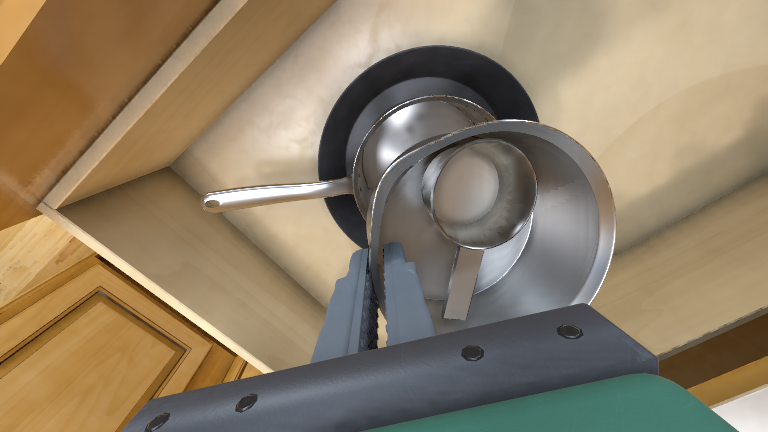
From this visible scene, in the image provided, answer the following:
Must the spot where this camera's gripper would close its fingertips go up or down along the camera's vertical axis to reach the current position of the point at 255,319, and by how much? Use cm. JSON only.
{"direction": "down", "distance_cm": 10.3}

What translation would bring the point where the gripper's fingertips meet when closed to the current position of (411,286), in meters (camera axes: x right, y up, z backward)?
(0.013, 0.001, 0.064)

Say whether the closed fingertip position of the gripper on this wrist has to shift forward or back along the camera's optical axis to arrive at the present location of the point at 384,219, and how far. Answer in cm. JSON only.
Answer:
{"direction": "forward", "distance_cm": 2.8}

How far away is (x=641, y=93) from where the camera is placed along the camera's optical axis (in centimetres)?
38.4

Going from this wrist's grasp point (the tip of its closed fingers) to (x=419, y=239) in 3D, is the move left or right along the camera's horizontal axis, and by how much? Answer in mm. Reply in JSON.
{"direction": "right", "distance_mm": 28}

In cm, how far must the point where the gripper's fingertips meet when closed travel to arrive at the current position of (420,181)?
6.6

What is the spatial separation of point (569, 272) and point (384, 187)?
0.135 m

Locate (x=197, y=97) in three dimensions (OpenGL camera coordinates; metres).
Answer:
(-0.179, 0.114, -0.284)

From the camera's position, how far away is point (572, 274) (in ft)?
0.606

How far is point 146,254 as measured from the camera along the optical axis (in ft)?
1.019

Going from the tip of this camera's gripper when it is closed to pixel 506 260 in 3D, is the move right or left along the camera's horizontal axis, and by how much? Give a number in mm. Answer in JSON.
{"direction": "right", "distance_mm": 99}

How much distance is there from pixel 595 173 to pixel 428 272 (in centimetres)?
12.4

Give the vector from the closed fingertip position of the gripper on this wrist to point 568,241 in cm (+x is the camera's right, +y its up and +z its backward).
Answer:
(12.2, 1.3, -0.9)

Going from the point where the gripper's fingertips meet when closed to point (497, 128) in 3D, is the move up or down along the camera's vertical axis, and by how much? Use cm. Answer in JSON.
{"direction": "up", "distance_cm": 7.2}

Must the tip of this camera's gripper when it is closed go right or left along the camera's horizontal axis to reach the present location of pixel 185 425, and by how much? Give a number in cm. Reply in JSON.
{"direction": "left", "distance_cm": 4.0}

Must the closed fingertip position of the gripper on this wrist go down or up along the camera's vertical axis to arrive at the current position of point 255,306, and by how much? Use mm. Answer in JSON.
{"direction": "down", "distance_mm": 90}

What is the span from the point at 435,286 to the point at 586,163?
130mm

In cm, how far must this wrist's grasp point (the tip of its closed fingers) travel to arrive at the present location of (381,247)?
3.3

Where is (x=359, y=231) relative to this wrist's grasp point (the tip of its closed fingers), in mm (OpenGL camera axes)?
(-33, 8, -236)

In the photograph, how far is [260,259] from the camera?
0.451 m
